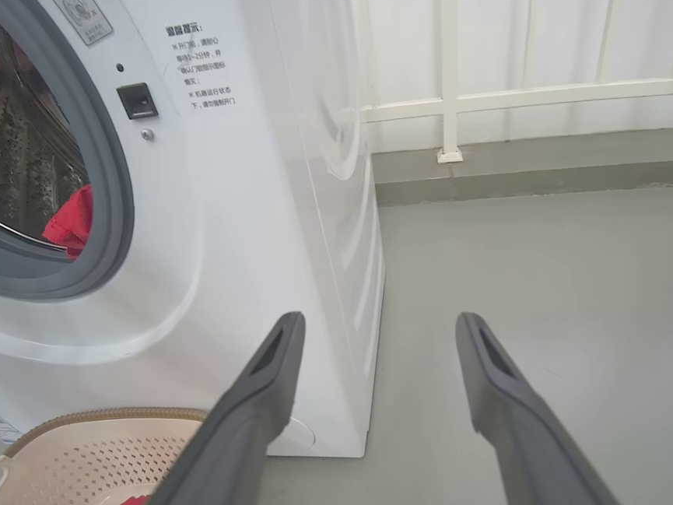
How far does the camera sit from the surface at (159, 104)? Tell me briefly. The camera sees the surface at (159, 104) at a depth of 28.2 cm.
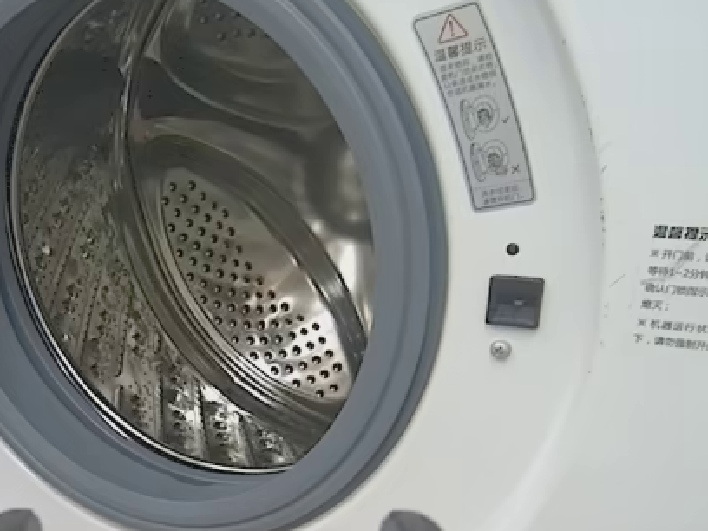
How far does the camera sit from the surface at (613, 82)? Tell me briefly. The camera sees the surface at (613, 82) at a depth of 34.6 cm.
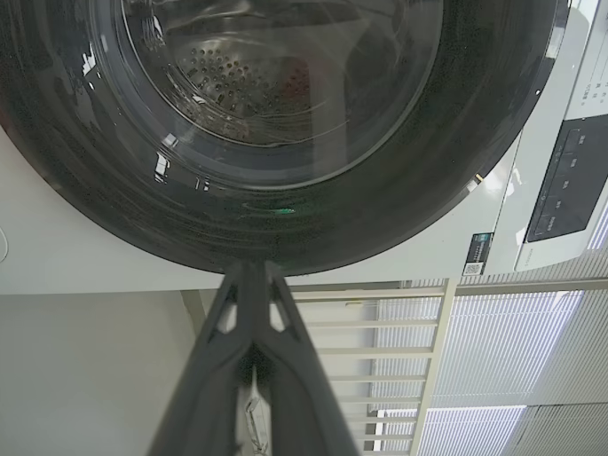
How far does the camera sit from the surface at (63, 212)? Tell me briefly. The camera sees the surface at (63, 212) at a depth of 46.5 cm.
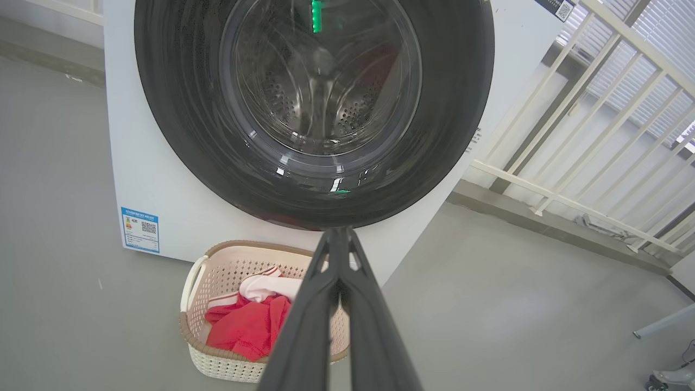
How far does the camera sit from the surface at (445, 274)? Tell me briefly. The camera sees the surface at (445, 274) at a depth of 94.6 cm.
